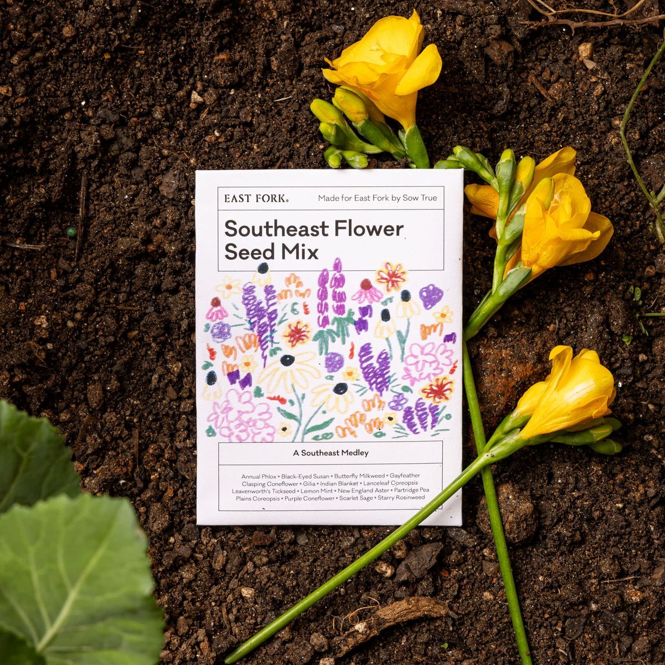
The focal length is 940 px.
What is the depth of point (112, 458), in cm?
32.0
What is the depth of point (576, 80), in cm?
32.6
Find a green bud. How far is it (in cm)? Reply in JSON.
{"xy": [585, 435], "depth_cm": 30.8}
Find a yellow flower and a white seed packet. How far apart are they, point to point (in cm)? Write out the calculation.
Yellow flower: pixel (388, 66), depth ~ 30.1 cm
White seed packet: pixel (326, 345), depth ~ 32.3 cm
Offset in the image plane ~ 9.2 cm
Depth offset = 32.3 - 30.1 = 2.2 cm
Total distance = sqrt(offset in the image plane**2 + depth offset**2) = sqrt(9.2**2 + 2.2**2) = 9.5 cm
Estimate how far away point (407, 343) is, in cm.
32.3
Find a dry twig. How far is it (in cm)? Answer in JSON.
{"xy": [388, 619], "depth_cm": 31.6}
